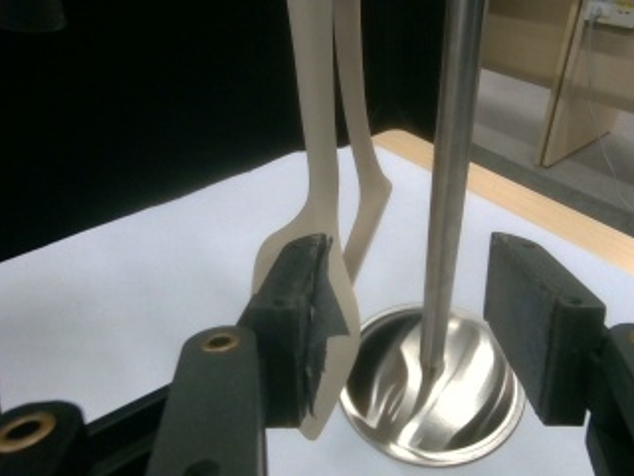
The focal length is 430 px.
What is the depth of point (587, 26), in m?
1.509
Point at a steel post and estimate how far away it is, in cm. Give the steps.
Location: (450, 169)
Edge pixels: (432, 182), (466, 185)
Apparent size = √((466 − 432)² + (185 − 182)²) = 34 px
True size ≈ 1.8 cm
Distance = focal length × true size ÷ apparent size = 430 × 1.8 ÷ 34 = 22.8 cm
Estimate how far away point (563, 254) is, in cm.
44.7
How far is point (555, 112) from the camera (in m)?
1.712
